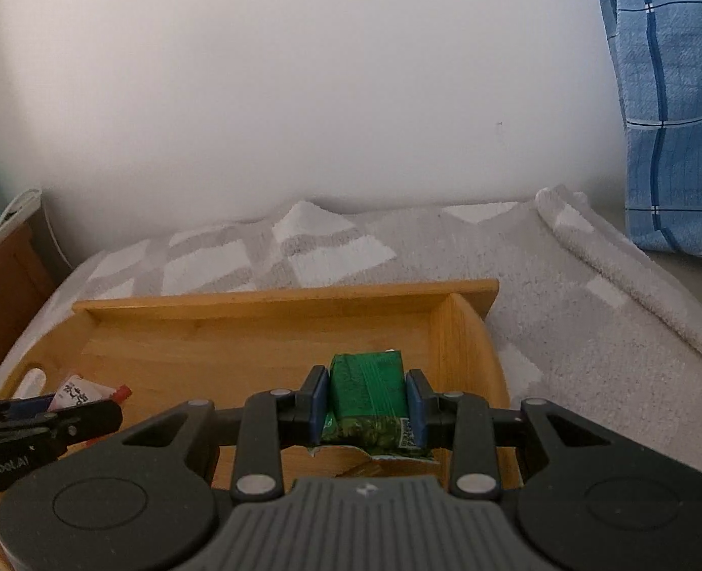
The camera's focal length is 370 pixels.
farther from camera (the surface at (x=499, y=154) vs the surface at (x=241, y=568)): The surface at (x=499, y=154).
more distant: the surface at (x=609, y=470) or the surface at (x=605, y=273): The surface at (x=605, y=273).
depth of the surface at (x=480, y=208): 37 cm.
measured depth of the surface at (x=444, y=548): 4 cm.
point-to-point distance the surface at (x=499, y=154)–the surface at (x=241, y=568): 40 cm.
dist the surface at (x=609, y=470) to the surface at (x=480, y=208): 34 cm.
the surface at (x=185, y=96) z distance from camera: 37 cm.
